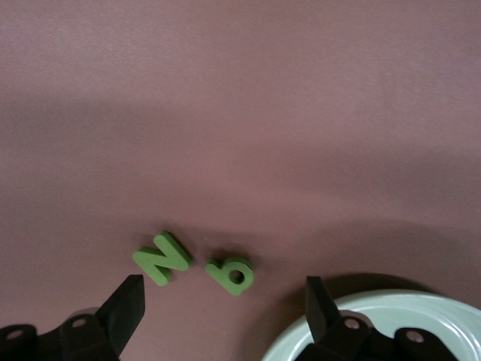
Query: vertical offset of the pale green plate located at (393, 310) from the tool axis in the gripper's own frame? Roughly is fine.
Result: 0.03 m down
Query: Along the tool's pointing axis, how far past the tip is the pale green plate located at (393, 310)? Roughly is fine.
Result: Approx. 0.04 m
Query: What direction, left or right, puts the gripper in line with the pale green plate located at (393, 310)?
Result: Right
